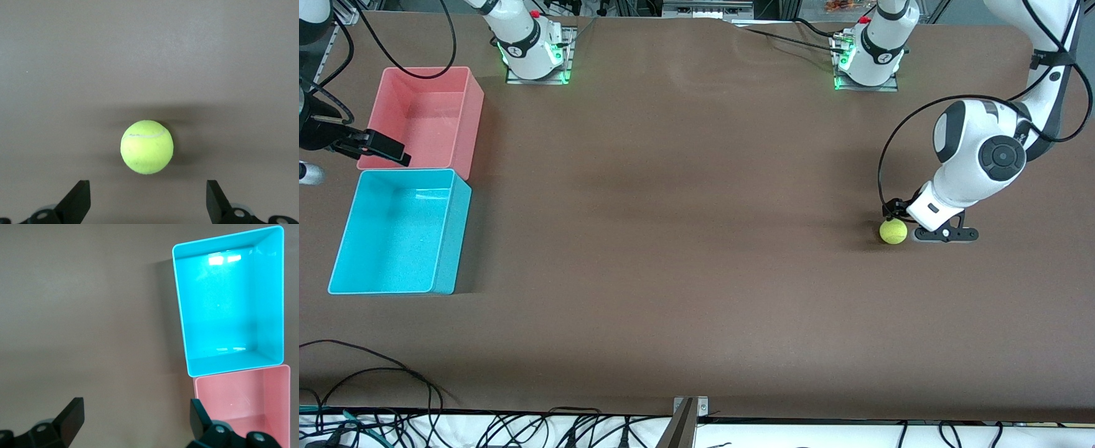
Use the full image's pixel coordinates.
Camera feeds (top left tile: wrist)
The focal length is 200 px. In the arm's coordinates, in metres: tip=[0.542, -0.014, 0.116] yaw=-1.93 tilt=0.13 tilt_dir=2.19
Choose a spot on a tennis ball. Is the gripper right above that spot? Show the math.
Tennis ball: pixel (147, 146)
Going straight down, the gripper lands at: (157, 147)
Offset right in the picture ≈ -0.012 m
Offset up in the picture ≈ 0.002 m
Picture right, in the arm's axes = (cos(yaw), sin(yaw)) = (cos(-1.93), sin(-1.93)) = (-0.352, -0.936)
Picture up, in the arm's axes = (-sin(yaw), cos(yaw)) = (0.936, -0.352)
Move = offset right × picture right + offset up × picture up = -0.012 × (-0.352, -0.936) + 0.002 × (0.936, -0.352) = (0.006, 0.011) m
Target = tip + move = (0.542, -0.014) + (0.006, 0.011) = (0.548, -0.003) m
Length of the move = √(0.006² + 0.011²) = 0.013 m
Lined up (within 0.02 m)? 0.013 < 0.02, so yes
